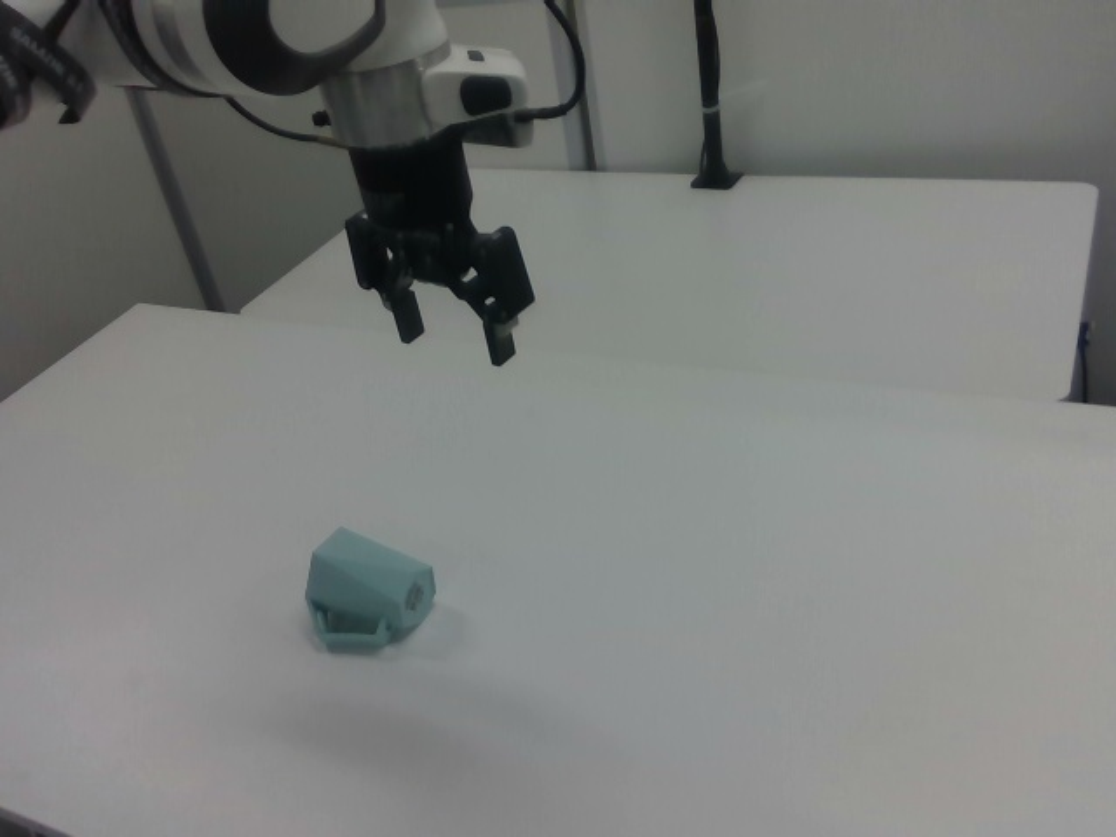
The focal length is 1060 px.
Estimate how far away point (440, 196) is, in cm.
69.3
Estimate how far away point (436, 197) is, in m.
0.693
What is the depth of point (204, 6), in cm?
54.1
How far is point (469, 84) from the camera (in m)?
0.659
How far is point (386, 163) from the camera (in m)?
0.677
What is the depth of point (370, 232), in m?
0.773
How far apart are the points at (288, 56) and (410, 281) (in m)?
0.252
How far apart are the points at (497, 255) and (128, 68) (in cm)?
24.6
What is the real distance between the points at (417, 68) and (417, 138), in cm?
4.6
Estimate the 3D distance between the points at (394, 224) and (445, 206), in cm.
3.5
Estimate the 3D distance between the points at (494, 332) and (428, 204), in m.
0.103
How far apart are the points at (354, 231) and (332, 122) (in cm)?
10.7
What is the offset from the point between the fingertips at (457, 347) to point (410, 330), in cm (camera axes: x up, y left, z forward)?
1.5, 3.8, 1.8
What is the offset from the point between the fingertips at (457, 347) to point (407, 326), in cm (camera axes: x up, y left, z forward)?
1.7, 4.0, 1.4
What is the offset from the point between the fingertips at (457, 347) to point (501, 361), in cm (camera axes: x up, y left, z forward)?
-1.2, -3.4, -3.3
